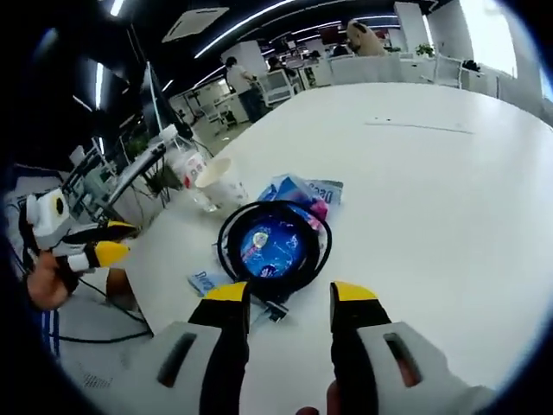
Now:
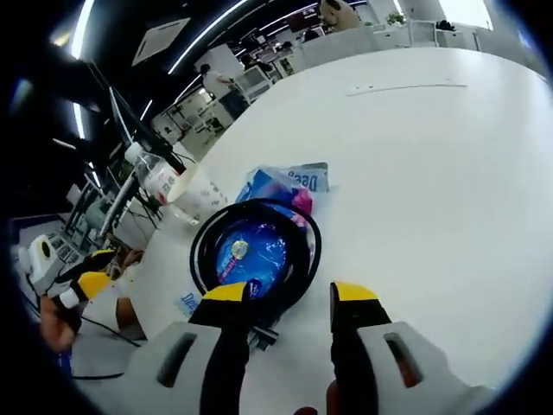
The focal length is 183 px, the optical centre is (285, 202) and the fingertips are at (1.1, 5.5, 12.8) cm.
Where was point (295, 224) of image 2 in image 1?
[310, 226]
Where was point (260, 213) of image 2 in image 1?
[282, 212]
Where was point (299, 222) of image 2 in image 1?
[313, 225]
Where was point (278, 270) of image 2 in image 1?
[292, 260]
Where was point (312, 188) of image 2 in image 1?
[327, 201]
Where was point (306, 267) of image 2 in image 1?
[315, 261]
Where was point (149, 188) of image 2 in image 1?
[177, 170]
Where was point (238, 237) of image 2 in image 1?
[259, 229]
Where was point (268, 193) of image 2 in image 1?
[291, 197]
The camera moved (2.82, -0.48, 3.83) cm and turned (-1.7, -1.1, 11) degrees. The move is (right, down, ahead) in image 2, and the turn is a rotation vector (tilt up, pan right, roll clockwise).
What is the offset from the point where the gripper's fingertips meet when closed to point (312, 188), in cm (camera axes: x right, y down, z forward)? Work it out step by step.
In image 1: (327, 201)
Lens distortion: too large to triangulate
Depth by eye: about 18.6 cm
Right of the camera = (x - centre x) * depth / focal length = (312 - 285) * 18.6 / 183 = 2.7 cm
Down from the camera = (y - centre y) * depth / focal length = (188 - 202) * 18.6 / 183 = -1.4 cm
From the fingertips = (right, down, depth) - fingertips = (2.7, -1.4, 18.6) - (1.1, 5.5, 12.8) = (1.6, -6.9, 5.8) cm
Between the fingers? no
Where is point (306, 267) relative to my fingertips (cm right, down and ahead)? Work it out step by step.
In image 1: (315, 261)
Lens distortion: too large to triangulate
Depth by eye: about 13.0 cm
Right of the camera: about 1.6 cm
Down from the camera: about 4.9 cm
From the fingertips = (right, down, depth) - fingertips = (1.6, 4.9, 13.0) - (1.1, 5.5, 12.8) = (0.5, -0.6, 0.2) cm
Between the fingers? yes
